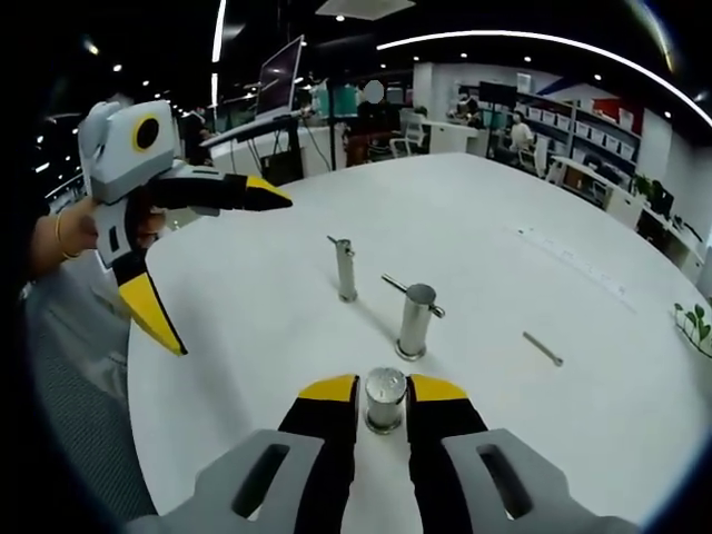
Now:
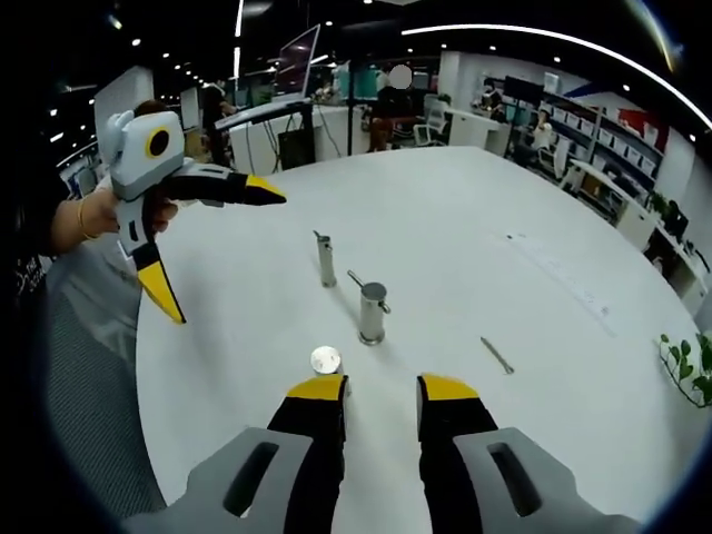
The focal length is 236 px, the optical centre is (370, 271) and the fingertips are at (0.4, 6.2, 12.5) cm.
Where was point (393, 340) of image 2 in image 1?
[435, 352]
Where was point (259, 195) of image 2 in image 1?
[262, 199]
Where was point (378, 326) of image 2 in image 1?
[421, 338]
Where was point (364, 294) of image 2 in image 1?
[410, 298]
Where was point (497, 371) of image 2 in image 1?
[545, 363]
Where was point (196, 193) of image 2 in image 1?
[188, 199]
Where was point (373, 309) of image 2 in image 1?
[419, 316]
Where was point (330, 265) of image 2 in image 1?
[351, 274]
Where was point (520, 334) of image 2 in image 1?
[557, 323]
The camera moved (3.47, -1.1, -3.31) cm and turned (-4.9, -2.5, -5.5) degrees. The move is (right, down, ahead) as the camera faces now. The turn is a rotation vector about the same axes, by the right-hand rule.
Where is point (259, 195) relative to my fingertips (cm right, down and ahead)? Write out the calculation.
Same point in image 1: (262, 199)
Lens distortion: significant, but it mostly cancels in the depth
Corrected for the turn = (262, 199) rotated by (4.9, 2.5, 5.5) degrees = (279, 168)
Parallax in y = 168 − 195 = -27 px
Pixels from centre = 168 − 271 = -103 px
Depth = (focal length × move down − pixels from centre × move ahead) / parallax = (236 × (-1.1) − (-103) × (-3.31)) / (-27) = (-259.6 − 340.93) / (-27) = -600.53 / (-27) = 22.2 cm
Right of the camera ≈ -11.8 cm
Down from the camera ≈ -8.1 cm
Offset = (right, down, depth) − fingertips = (-11.8, -8.1, 22.2) − (0.4, 6.2, 12.5) = (-12.2, -14.3, 9.7) cm
Between the fingers? no
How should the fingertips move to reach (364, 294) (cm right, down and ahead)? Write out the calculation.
Same point in image 1: (410, 298)
Lens distortion: small
Corrected for the turn = (410, 298) rotated by (4.9, 2.5, 5.5) degrees = (419, 282)
Parallax in x = 419 − 364 = 55 px
Pixels from centre = 419 − 370 = 49 px
Depth = (focal length × move right − pixels from centre × move ahead) / parallax = (236 × 3.47 − 49 × (-3.31)) / 55 = (818.92 − (-162.19)) / 55 = 981.11 / 55 = 17.8 cm
Right of the camera = (x − centre x) × depth / focal length = (364 − 370) × 17.8 / 236 = -0.5 cm
Down from the camera = (y − centre y) × depth / focal length = (294 − 271) × 17.8 / 236 = 1.7 cm
Offset = (right, down, depth) − fingertips = (-0.5, 1.7, 17.8) − (0.4, 6.2, 12.5) = (-0.9, -4.5, 5.3) cm
Between the fingers? no
